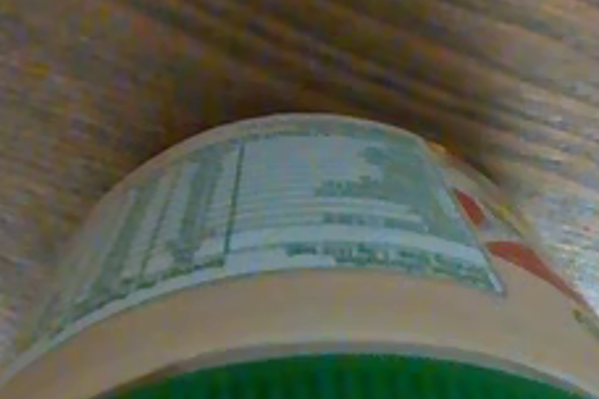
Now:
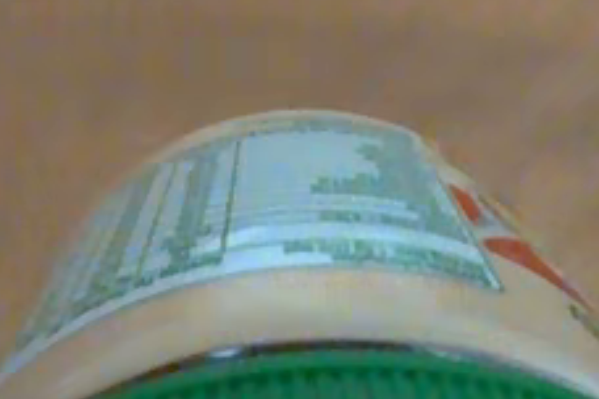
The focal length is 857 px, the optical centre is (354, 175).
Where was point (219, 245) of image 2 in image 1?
moved
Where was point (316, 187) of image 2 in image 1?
moved
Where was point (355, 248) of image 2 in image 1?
moved
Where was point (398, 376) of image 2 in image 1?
on the gripper
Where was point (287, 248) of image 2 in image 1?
moved
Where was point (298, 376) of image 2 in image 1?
on the gripper
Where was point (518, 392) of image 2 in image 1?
on the gripper
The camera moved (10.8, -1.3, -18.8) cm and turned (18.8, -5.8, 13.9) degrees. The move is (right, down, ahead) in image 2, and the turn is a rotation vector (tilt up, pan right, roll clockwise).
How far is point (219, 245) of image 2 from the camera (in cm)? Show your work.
Same point in image 1: it moved, so can't triangulate
Depth by eye ≈ 7.5 cm
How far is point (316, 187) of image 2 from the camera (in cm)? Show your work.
Same point in image 1: it moved, so can't triangulate
Depth by eye ≈ 8.3 cm
